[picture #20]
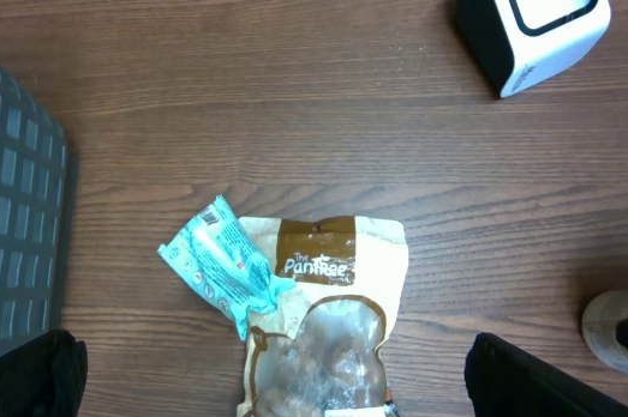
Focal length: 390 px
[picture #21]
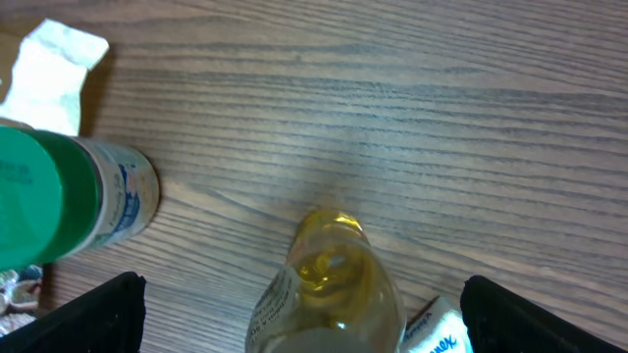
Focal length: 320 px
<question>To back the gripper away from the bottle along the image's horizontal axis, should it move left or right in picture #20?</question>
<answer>Left</answer>
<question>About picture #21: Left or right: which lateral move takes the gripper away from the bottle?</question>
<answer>Right</answer>
